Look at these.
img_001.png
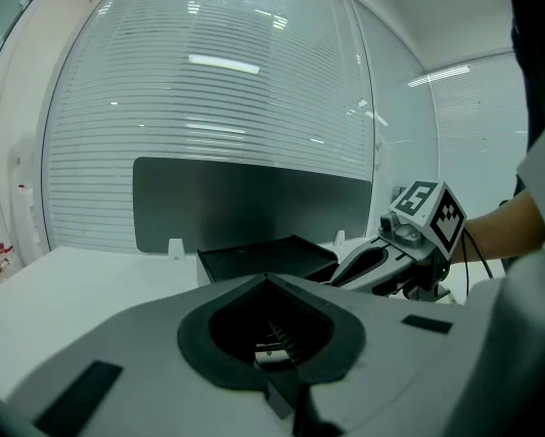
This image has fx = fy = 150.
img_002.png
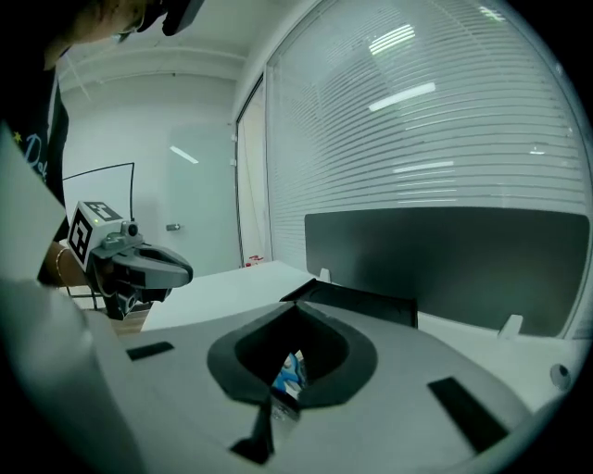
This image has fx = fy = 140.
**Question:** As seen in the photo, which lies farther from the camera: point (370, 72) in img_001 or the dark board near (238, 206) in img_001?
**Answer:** Point (370, 72) in img_001.

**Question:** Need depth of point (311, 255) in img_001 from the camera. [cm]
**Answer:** 32.5 centimetres.

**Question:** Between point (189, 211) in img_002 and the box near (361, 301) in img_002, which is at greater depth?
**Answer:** Point (189, 211) in img_002.

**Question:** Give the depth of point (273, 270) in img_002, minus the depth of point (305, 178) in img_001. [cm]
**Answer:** 21.1 centimetres.

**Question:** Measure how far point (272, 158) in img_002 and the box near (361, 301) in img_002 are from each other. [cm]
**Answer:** 82.4 centimetres.

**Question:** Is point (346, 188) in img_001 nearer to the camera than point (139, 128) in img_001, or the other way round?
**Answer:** Point (139, 128) in img_001.

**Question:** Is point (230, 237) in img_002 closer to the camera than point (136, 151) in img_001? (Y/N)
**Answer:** N.

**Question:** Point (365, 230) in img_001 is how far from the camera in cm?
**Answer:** 65.4 centimetres.

